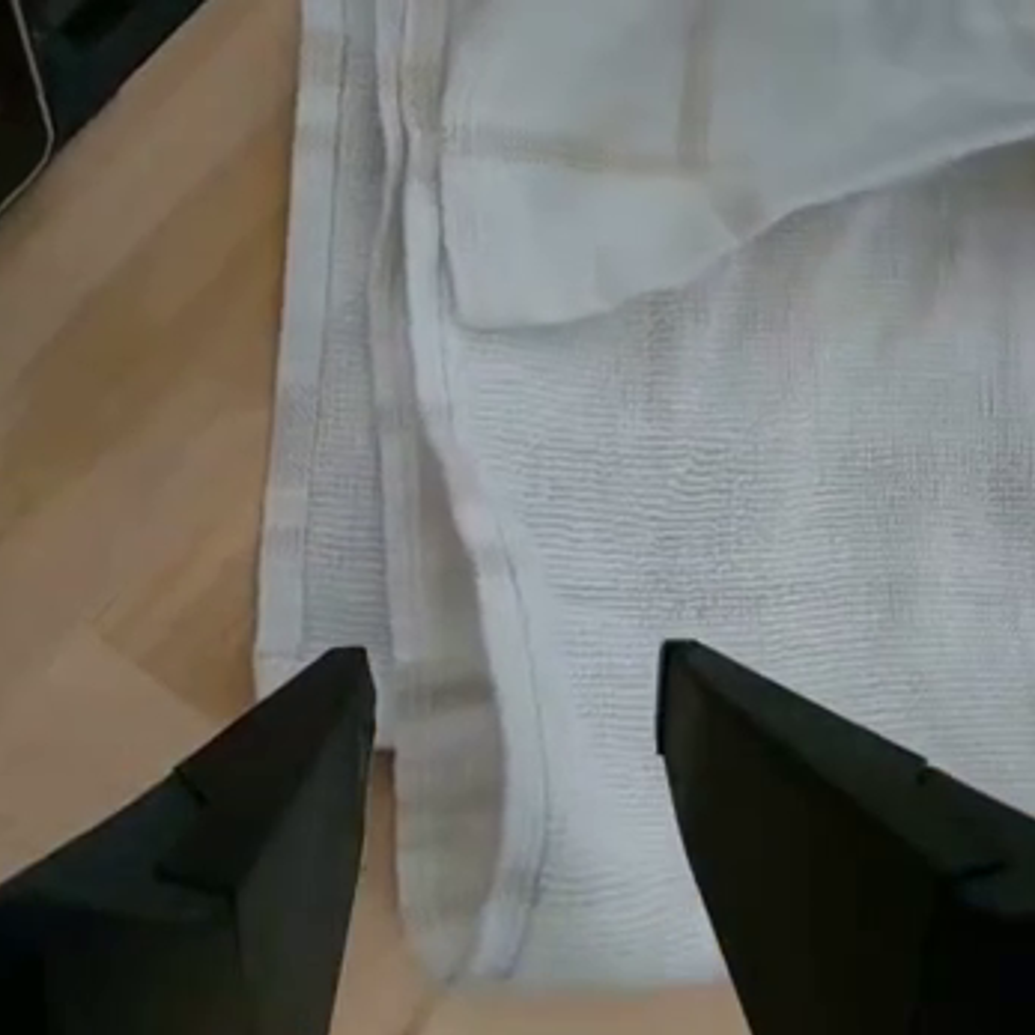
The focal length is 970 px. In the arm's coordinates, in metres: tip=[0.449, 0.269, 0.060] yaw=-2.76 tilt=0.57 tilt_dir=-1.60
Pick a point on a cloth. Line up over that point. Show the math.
Cloth: at (866, 389)
Going straight down, the gripper lands at: (395, 691)
Gap right in the picture: about 0.101 m
Gap up in the picture: about 0.063 m
Picture right, in the arm's axes = (cos(yaw), sin(yaw)) = (cos(-2.76), sin(-2.76)) = (-0.928, -0.372)
Picture up, in the arm's axes = (-sin(yaw), cos(yaw)) = (0.372, -0.928)
Move = gap right * picture right + gap up * picture up = 0.101 * (-0.928, -0.372) + 0.063 * (0.372, -0.928) = (-0.070, -0.096) m
Goal = tip + move = (0.449, 0.269) + (-0.070, -0.096) = (0.379, 0.173) m
Length of the move = sqrt((-0.070)^2 + (-0.096)^2) = 0.119 m
Lined up before moving (within 0.02 m)? 0.119 >= 0.02, so no
